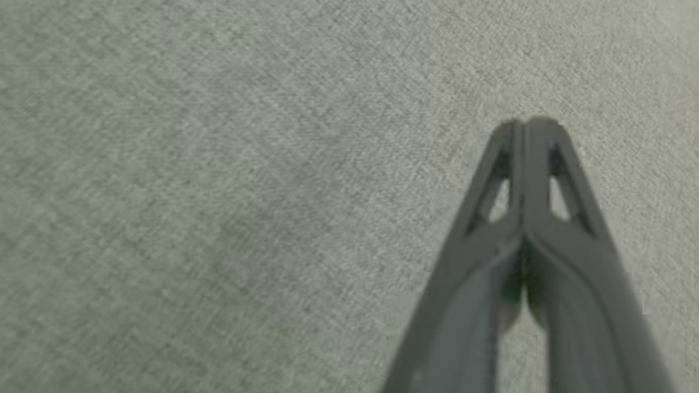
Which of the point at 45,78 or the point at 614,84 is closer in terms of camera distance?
the point at 45,78

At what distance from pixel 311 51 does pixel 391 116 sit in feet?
0.081

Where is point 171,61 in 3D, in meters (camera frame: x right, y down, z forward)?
(-0.035, -0.028, 0.139)

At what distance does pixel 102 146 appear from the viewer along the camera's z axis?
0.129 meters

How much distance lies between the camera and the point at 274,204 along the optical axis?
14.1 centimetres

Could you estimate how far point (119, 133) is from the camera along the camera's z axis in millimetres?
131

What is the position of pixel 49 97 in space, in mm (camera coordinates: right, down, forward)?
(-52, -18, 127)

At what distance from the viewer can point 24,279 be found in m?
0.120

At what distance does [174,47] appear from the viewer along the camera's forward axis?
140mm

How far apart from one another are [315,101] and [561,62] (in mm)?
95

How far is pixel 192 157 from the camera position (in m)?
0.136

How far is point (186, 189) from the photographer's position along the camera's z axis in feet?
0.440

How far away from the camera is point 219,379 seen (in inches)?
5.07

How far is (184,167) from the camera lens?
135 millimetres

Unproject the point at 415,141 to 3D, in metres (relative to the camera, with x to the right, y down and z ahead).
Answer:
(0.016, -0.014, 0.162)

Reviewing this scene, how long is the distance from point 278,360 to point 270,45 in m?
0.068

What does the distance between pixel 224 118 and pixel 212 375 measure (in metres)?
0.050

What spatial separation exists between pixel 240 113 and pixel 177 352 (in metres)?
0.048

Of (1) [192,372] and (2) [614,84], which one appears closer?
(1) [192,372]

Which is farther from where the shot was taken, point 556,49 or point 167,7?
point 556,49

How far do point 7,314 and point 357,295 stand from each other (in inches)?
2.40
